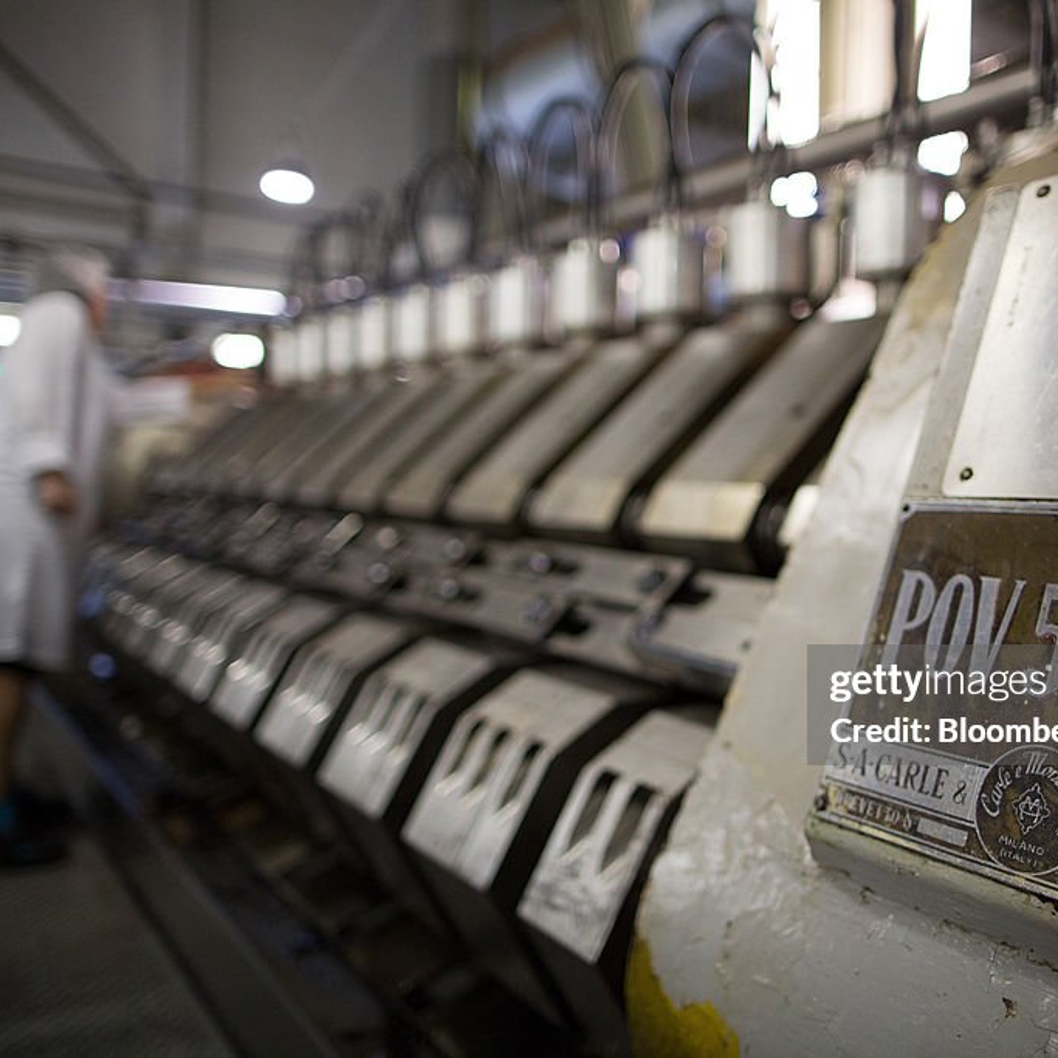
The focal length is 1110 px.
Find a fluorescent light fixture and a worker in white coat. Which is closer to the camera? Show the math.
Fluorescent light fixture: pixel (199, 296), depth ≈ 483.1 cm
Worker in white coat: pixel (25, 542), depth ≈ 317.3 cm
Compare the depths: 317.3 < 483.1
Answer: worker in white coat
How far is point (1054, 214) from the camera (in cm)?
126.3
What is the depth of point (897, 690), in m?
1.136
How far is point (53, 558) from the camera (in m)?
3.235
